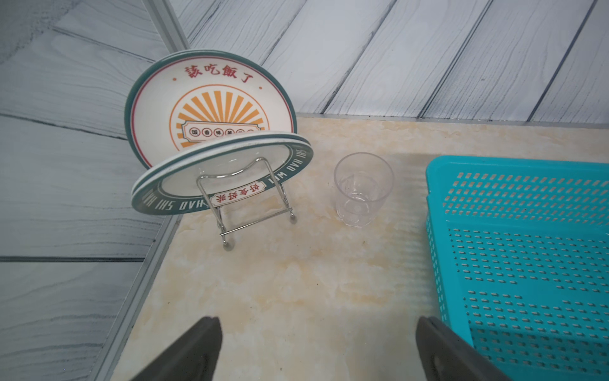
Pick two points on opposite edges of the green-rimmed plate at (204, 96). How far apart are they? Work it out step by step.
Real size ≈ 16.7 cm
Opposite edges: (125, 119), (278, 82)
Size in pixels = √((278 − 125)² + (119 − 82)²) = 157 px
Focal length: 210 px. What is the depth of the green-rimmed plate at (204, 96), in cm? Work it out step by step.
Distance = focal length × real size / size in pixels = 210 × 16.7 / 157 = 22.3 cm
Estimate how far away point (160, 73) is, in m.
0.21
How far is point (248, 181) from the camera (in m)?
0.33
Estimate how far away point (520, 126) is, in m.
0.46
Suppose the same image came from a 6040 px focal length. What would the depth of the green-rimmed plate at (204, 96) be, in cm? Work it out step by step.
Distance = focal length × real size / size in pixels = 6040 × 16.7 / 157 = 642.5 cm
